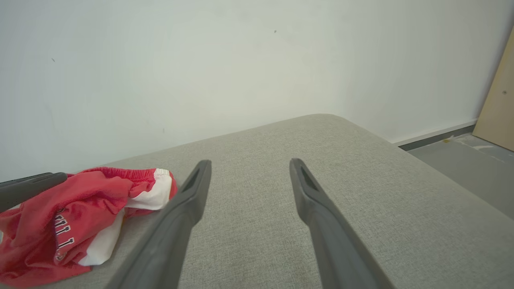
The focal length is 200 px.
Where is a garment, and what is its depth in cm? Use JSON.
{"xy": [80, 204], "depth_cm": 19.3}
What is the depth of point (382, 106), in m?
0.699
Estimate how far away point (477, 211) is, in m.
0.215
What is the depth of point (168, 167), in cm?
37.1
